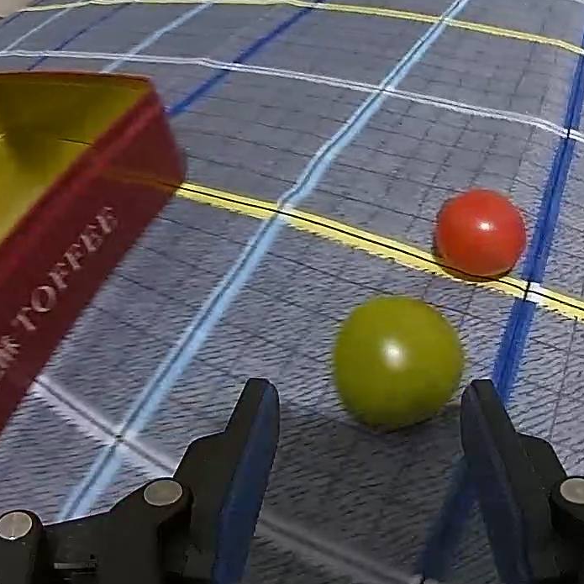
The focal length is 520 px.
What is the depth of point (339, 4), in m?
0.366
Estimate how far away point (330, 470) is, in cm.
14.0
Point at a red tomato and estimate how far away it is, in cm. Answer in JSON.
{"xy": [479, 232], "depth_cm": 17.0}
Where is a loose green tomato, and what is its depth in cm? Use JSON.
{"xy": [397, 362], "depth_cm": 13.1}
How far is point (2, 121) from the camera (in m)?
0.263
